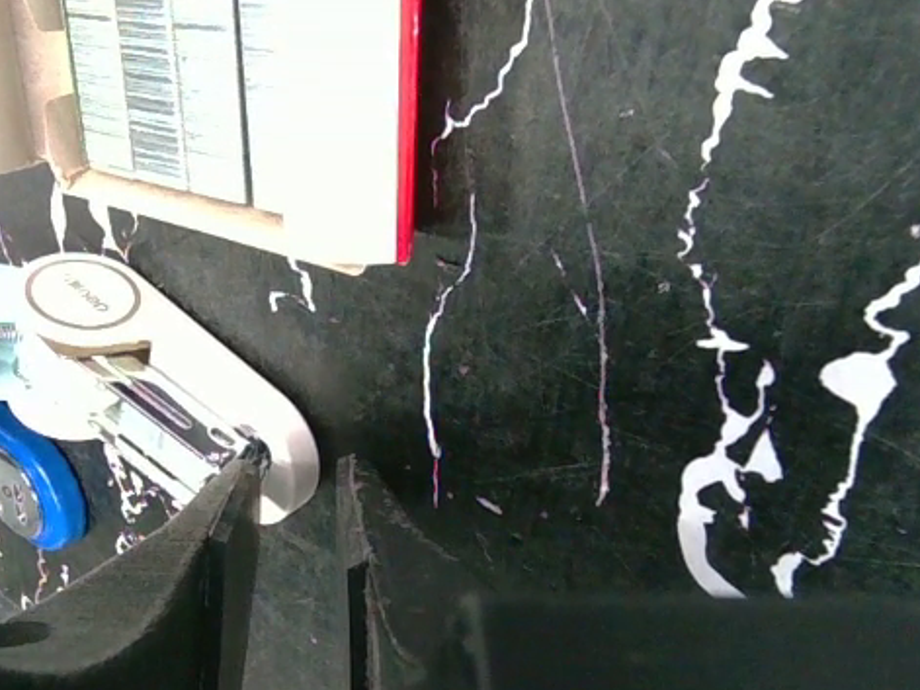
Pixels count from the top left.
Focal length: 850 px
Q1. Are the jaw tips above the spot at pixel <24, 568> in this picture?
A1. Yes.

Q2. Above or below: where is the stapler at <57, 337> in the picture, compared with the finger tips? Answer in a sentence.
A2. The stapler at <57, 337> appears above the finger tips in the picture.

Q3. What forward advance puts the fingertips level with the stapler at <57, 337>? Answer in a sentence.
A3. That'd be 21 mm.

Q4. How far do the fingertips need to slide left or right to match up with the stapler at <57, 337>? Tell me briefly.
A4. Should be 42 mm left.

